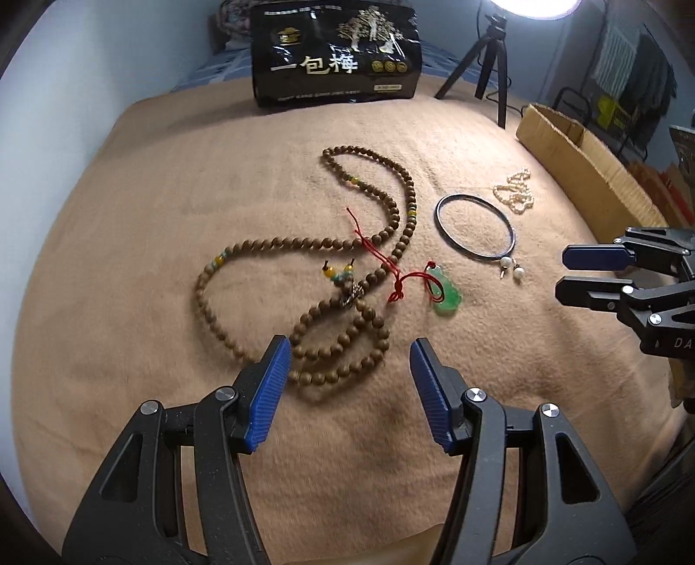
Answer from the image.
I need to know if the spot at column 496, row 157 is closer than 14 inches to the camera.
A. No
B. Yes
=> B. Yes
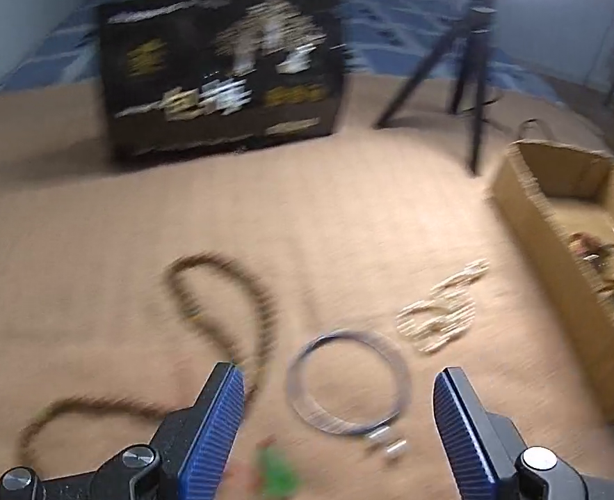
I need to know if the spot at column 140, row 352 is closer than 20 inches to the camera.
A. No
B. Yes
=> B. Yes
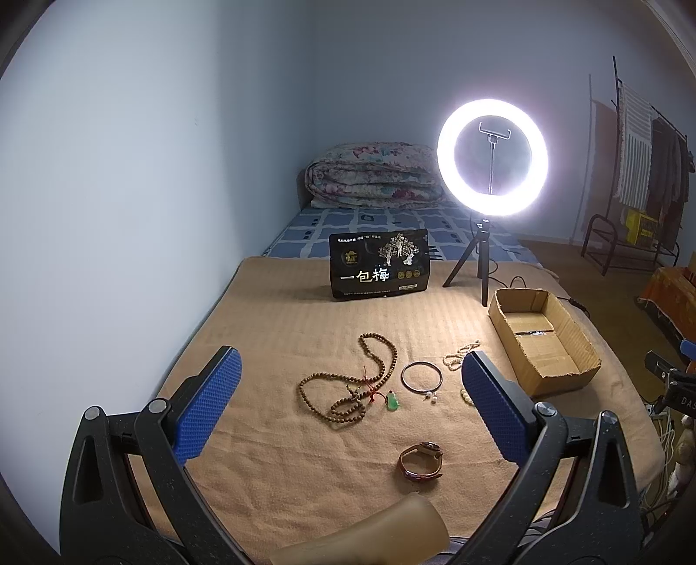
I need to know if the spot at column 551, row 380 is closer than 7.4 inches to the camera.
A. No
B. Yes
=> A. No
